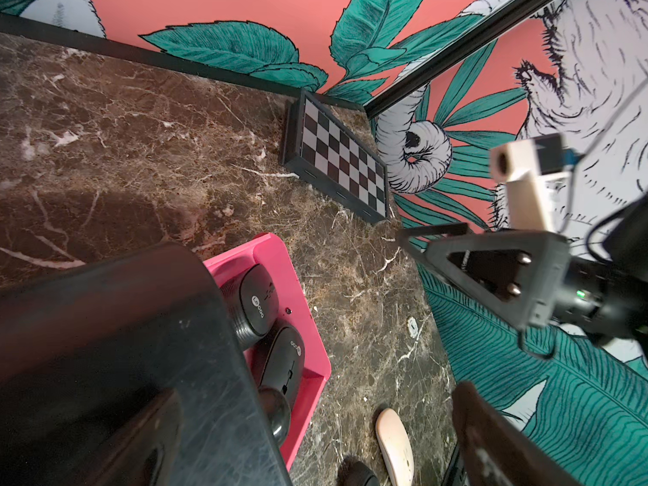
### Depth estimate for the folded checkerboard at (338, 162), please.
Maybe 48.8 cm.

### Which of the two, point (203, 225) or point (302, 99), is further from the camera?
I'd go with point (302, 99).

### Quick one: depth of point (577, 292)?
The depth is 22.9 cm.

### At what distance from the camera does point (227, 177) appear?
I'd say 36.3 cm.

### Could you work out the distance between point (577, 292) and the folded checkerboard at (338, 162)?
About 35.2 cm, straight-line.

### Depth to point (394, 400), please.
It's roughly 50.5 cm from the lens.

